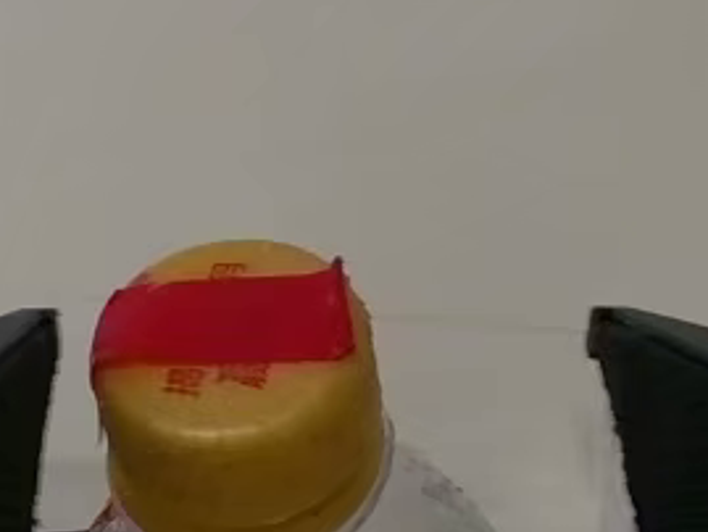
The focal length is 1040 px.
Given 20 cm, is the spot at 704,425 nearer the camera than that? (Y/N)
Y
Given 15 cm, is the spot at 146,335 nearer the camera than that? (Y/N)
Y
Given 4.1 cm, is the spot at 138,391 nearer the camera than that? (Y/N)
N
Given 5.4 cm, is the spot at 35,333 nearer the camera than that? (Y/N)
N
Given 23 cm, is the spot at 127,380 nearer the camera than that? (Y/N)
Y
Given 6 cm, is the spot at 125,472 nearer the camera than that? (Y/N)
N
